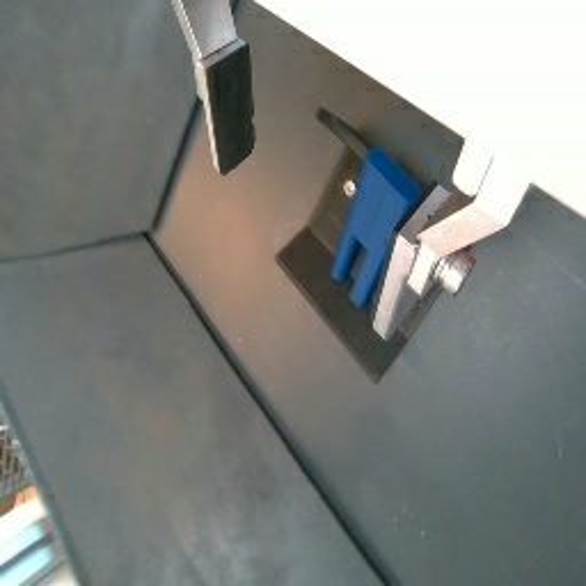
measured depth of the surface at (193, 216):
41.5 centimeters
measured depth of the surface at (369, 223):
25.2 centimeters
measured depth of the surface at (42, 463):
36.3 centimeters
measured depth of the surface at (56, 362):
39.8 centimeters
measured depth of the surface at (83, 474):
35.8 centimeters
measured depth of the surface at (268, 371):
38.1 centimeters
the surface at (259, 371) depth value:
38.8 centimeters
